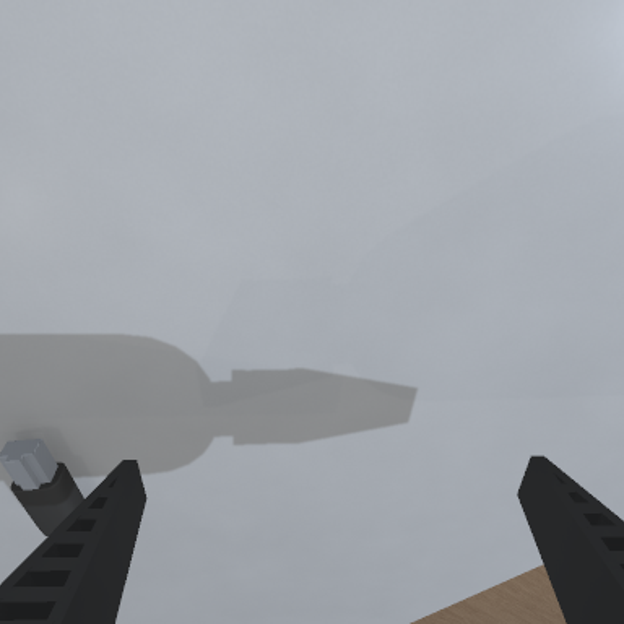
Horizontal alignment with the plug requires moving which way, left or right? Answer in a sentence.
For the plug, it's left.
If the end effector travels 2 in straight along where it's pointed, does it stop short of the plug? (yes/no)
no
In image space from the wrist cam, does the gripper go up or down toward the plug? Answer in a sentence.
Shift down, then it points at the plug.
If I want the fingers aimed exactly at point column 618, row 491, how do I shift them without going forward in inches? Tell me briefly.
5 in right and 2 in down in the gripper frame.
